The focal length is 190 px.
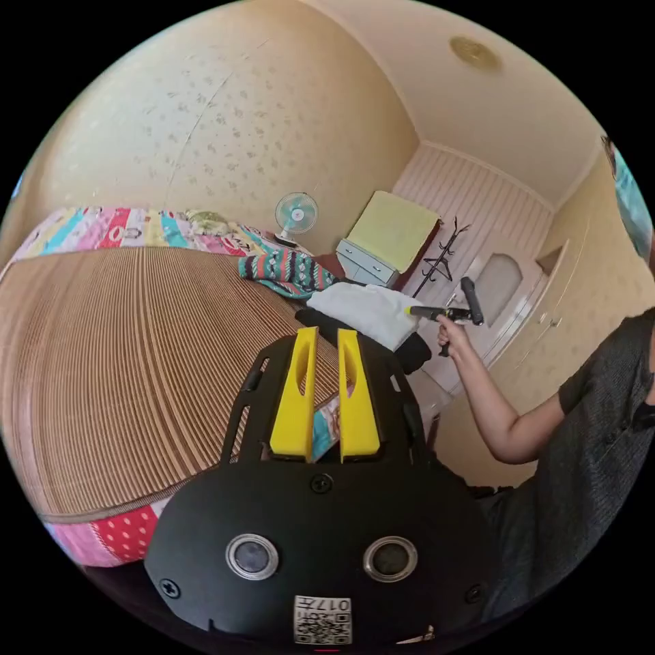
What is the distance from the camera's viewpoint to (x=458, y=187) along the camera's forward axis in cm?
208.8

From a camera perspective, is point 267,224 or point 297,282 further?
point 267,224

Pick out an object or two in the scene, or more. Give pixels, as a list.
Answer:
- ribbed bamboo mat (136, 355)

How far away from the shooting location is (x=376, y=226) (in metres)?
2.50

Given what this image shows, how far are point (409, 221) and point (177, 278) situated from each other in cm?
277.5

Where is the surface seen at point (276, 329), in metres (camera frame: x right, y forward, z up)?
(-0.175, 0.625, 0.021)

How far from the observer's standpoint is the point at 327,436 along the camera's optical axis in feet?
1.36

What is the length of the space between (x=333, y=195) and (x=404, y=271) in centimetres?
137.8

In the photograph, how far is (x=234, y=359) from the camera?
42.5 centimetres

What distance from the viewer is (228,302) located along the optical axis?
1.977ft

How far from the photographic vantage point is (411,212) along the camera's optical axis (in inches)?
88.74

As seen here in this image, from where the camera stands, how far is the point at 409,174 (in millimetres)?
2415

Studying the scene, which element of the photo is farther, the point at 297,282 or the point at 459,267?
the point at 459,267

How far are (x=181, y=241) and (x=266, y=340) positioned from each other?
0.88 m

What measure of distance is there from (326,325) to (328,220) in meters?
2.18

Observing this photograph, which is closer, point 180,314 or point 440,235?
point 180,314

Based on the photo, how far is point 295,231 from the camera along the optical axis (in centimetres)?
175.5

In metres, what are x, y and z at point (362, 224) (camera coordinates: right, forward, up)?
(0.496, 2.595, 1.668)
